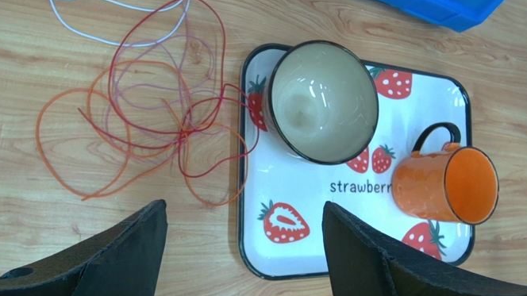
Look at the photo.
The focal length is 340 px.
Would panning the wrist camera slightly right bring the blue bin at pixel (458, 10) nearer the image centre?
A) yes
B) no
A) yes
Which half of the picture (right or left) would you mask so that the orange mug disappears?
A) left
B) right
B) right
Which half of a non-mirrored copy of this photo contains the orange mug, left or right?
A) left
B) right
B) right
